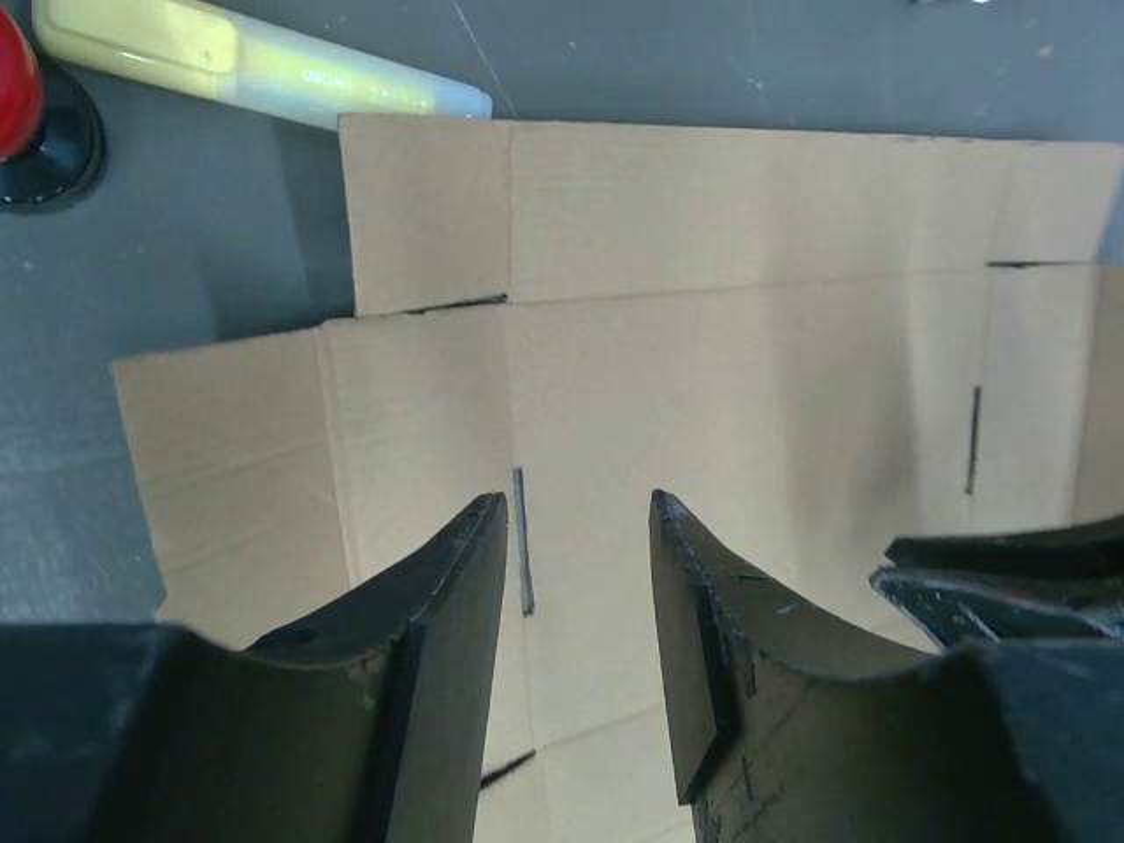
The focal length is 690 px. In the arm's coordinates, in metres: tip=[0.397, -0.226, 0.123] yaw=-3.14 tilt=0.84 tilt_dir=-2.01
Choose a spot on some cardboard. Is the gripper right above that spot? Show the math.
Cardboard: pixel (756, 324)
Going straight down, the gripper lands at: (451, 443)
Gap right in the image ≈ 0.132 m
Gap up in the image ≈ 0.042 m
Image right, in the arm's axes = (cos(yaw), sin(yaw)) = (cos(-3.14), sin(-3.14)) = (-1.000, -0.002)
Image up, in the arm's axes = (-sin(yaw), cos(yaw)) = (0.002, -1.000)
Move = gap right · image right + gap up · image up = 0.132 · (-1.000, -0.002) + 0.042 · (0.002, -1.000) = (-0.132, -0.042) m
New position = tip + move = (0.397, -0.226) + (-0.132, -0.042) = (0.265, -0.268) m
Distance to move = √((-0.132)² + (-0.042)²) = 0.139 m
Lined up (within 0.02 m)? 0.139 ≥ 0.02, so no
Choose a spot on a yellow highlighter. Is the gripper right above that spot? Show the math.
Yellow highlighter: pixel (194, 48)
Going straight down, the gripper lands at: (451, 443)
Gap right in the image ≈ -0.072 m
Gap up in the image ≈ 0.114 m
Image right, in the arm's axes = (cos(yaw), sin(yaw)) = (cos(-3.14), sin(-3.14)) = (-1.000, -0.002)
Image up, in the arm's axes = (-sin(yaw), cos(yaw)) = (0.002, -1.000)
Move = gap right · image right + gap up · image up = -0.072 · (-1.000, -0.002) + 0.114 · (0.002, -1.000) = (0.072, -0.114) m
New position = tip + move = (0.397, -0.226) + (0.072, -0.114) = (0.469, -0.340) m
Distance to move = √(0.072² + (-0.114)²) = 0.135 m
Lined up (within 0.02 m)? 0.135 ≥ 0.02, so no
